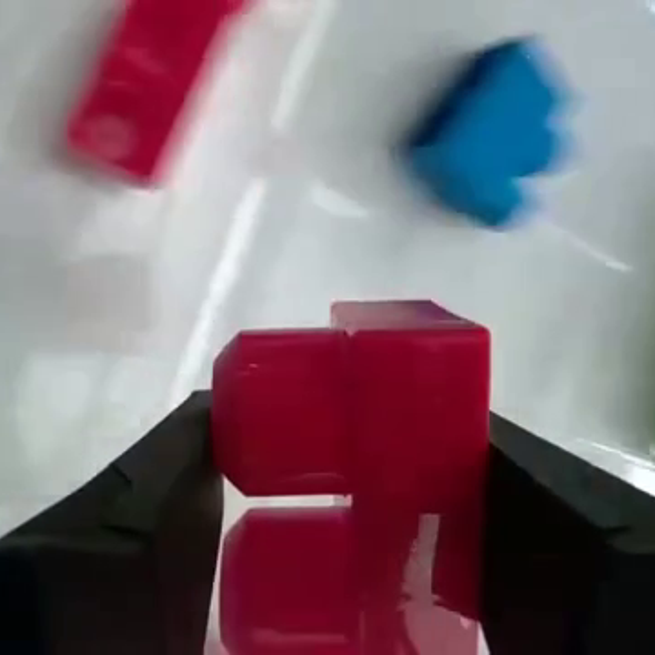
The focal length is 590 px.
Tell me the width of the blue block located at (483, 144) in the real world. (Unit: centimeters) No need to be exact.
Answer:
7
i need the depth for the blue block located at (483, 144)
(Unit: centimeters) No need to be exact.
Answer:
24
